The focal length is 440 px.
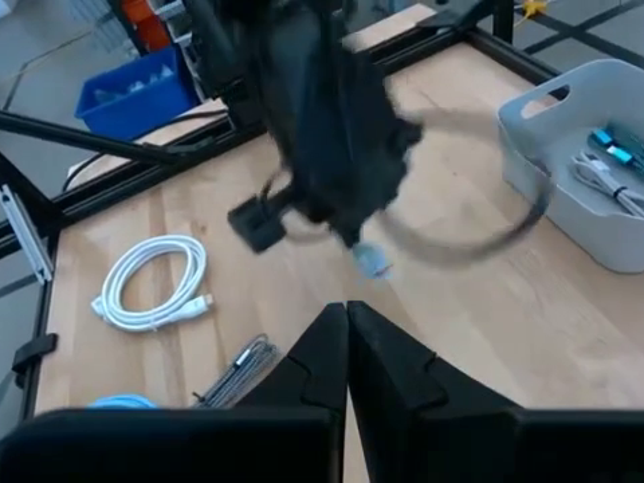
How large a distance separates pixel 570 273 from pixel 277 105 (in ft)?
1.039

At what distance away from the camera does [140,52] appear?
8.281ft

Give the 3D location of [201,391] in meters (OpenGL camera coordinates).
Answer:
(-0.122, -0.151, -0.431)

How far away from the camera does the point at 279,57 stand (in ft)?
0.808

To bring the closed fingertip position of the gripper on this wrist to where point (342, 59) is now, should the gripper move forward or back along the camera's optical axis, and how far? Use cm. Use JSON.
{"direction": "forward", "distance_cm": 12.8}

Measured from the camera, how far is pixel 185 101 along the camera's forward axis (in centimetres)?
221.6

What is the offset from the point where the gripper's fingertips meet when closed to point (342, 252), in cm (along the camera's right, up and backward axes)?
(1.7, 0.6, -38.7)

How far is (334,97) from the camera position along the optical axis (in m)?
0.244

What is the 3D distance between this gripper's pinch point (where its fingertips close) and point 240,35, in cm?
22.3

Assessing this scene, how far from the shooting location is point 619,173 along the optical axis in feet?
1.470

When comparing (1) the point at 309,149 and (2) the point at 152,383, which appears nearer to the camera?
(1) the point at 309,149

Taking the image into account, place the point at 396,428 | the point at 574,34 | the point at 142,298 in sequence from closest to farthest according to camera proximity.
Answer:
1. the point at 396,428
2. the point at 142,298
3. the point at 574,34

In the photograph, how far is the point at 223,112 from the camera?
764mm

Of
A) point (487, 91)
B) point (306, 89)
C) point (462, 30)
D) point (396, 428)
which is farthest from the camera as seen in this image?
point (462, 30)

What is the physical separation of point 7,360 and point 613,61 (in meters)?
2.175

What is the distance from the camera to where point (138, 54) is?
2.537 metres

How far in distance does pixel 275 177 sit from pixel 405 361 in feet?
1.784

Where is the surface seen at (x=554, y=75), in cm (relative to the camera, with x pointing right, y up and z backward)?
(29.4, 21.0, -56.2)

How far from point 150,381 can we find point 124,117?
2.074 meters

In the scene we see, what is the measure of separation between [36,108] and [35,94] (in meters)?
0.302

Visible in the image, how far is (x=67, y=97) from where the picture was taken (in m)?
3.383

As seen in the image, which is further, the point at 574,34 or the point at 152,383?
the point at 574,34

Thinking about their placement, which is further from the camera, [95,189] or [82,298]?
[95,189]

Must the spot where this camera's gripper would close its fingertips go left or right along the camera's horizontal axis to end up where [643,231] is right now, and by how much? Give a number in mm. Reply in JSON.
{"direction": "right", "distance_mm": 240}

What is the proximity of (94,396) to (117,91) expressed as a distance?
237.2 cm

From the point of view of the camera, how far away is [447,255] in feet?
1.496

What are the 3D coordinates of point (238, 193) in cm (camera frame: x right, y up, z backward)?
(-12.1, 6.8, -61.9)
